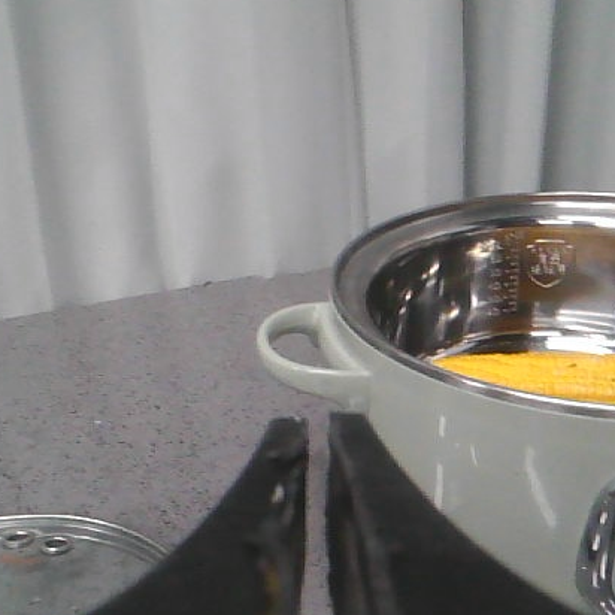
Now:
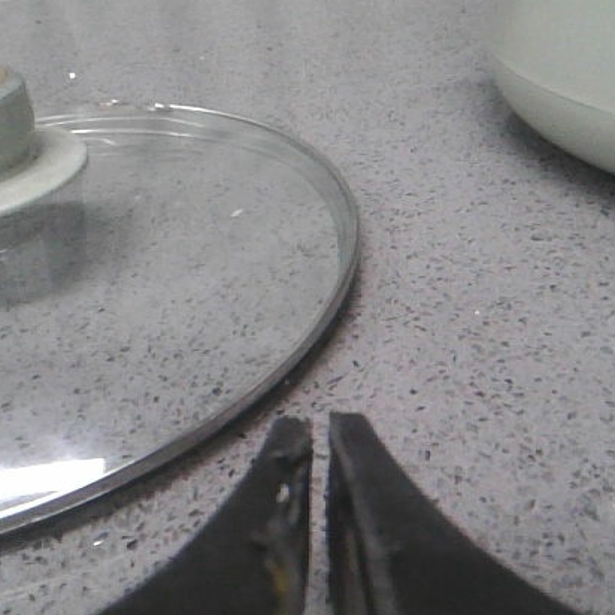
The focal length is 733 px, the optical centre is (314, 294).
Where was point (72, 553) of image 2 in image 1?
out of view
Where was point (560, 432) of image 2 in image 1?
out of view
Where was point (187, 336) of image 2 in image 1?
out of view
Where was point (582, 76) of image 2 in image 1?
hidden
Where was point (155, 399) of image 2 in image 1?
out of view
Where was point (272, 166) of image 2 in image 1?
hidden
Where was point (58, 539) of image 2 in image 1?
out of view
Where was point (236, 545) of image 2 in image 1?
on the gripper
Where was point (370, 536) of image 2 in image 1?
on the gripper
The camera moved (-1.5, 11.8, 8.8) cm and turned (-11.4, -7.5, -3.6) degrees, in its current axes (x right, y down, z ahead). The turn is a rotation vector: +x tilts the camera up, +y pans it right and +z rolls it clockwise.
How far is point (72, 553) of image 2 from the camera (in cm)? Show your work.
Same point in image 1: out of view, so can't triangulate
Estimated depth ≈ 16.1 cm
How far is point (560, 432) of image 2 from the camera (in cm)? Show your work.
Same point in image 1: out of view, so can't triangulate
Estimated depth ≈ 18.0 cm
